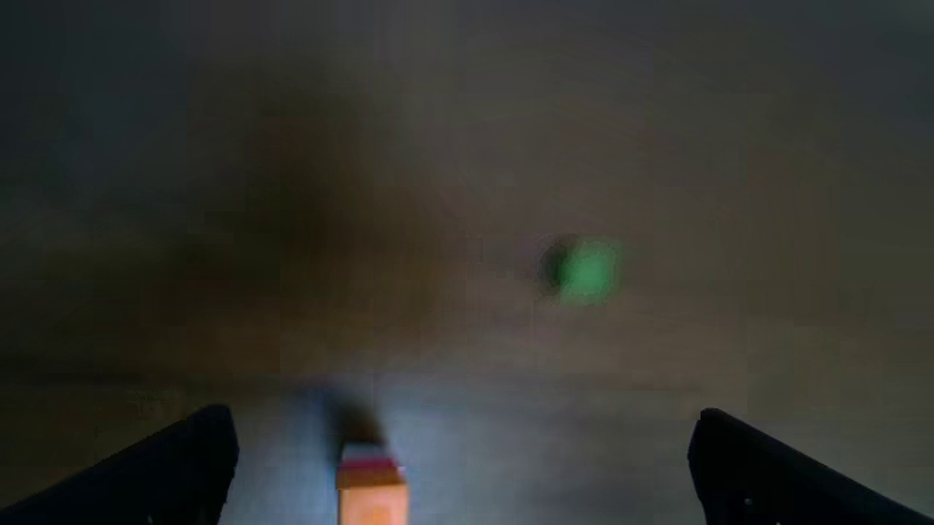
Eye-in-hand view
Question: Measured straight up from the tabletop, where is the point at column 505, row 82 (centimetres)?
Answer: around 0.0 cm

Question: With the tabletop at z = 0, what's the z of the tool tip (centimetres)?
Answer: around 16.6 cm

